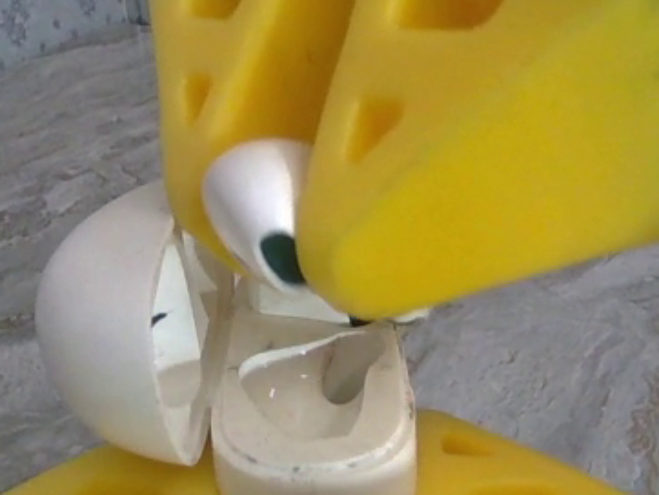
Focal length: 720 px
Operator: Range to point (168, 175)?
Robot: About 7.5 cm.
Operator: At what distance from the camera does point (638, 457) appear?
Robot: About 32.0 cm.
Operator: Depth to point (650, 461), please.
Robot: About 31.8 cm.
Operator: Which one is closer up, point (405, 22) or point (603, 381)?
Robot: Point (405, 22).
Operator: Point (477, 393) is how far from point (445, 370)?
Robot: About 2.0 cm.
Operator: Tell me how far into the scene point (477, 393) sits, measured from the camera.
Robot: About 34.9 cm.
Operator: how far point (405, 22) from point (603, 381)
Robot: About 33.2 cm.
